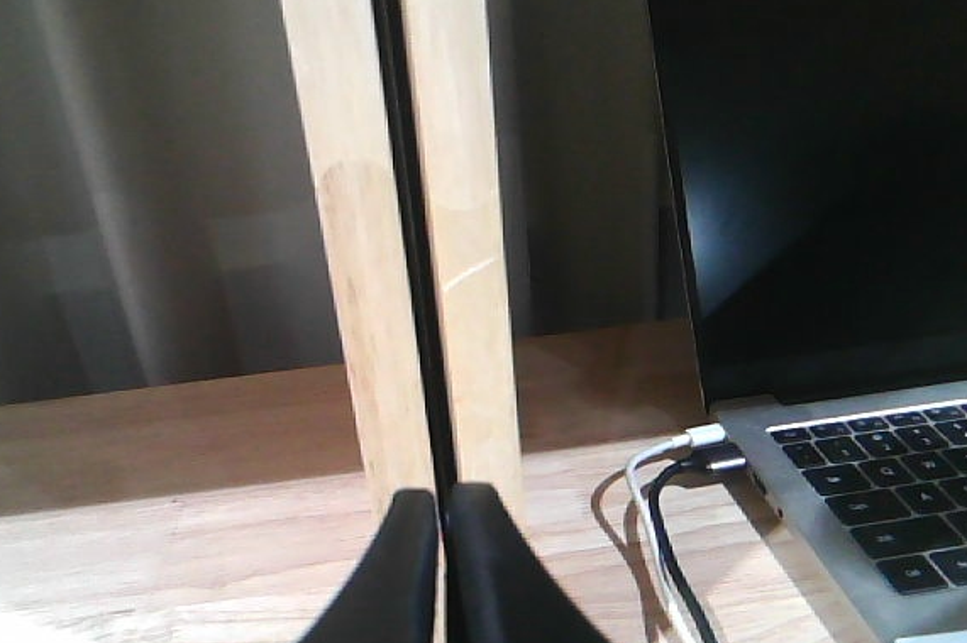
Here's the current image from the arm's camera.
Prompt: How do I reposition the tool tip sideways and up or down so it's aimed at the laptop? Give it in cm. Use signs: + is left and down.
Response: (-20.0, -2.7)

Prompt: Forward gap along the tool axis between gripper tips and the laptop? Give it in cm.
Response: 33.4

